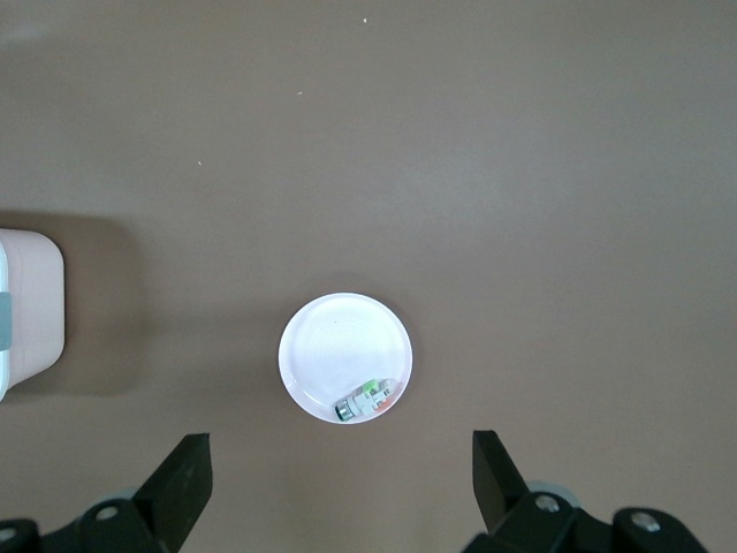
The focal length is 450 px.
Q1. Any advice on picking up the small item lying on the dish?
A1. Grip gently across its narrow width.

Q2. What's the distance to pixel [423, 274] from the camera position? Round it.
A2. 62 centimeters

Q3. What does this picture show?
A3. A round white plate with a small labelled bottle or tube on it, on a plain grey-brown surface, with black gripper fingers at the bottom and part of a white container at the left.

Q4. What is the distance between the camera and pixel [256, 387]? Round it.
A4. 64 centimeters

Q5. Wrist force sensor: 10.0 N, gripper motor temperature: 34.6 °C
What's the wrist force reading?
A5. 10.0 N

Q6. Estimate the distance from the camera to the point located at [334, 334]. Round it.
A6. 63 centimeters

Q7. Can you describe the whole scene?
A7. It's a mostly empty, plain grey-brown surface with a few tiny white specks near the top. A white dish holding a small item with a green and white label sits near the middle, and a pale container with a blue-grey clip is cut off at the left edge. Two black gripper fingers reach in from the bottom corners.

